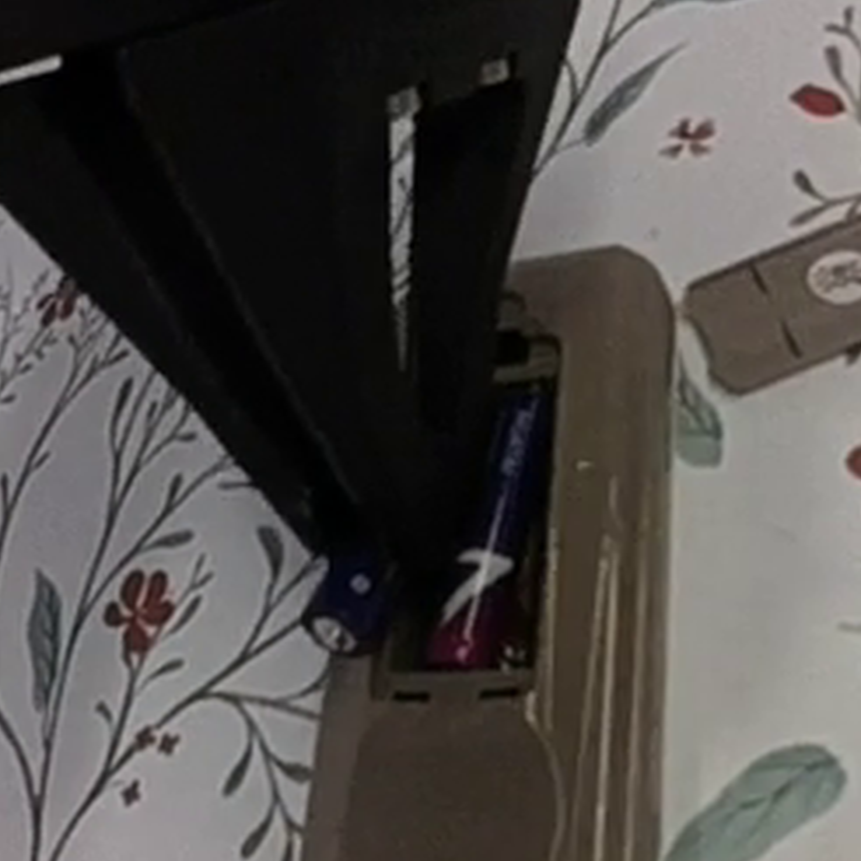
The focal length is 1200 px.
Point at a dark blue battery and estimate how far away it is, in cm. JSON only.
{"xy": [467, 638], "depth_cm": 15.5}
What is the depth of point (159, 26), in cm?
10.3
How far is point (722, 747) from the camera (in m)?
0.160
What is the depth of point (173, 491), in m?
0.212
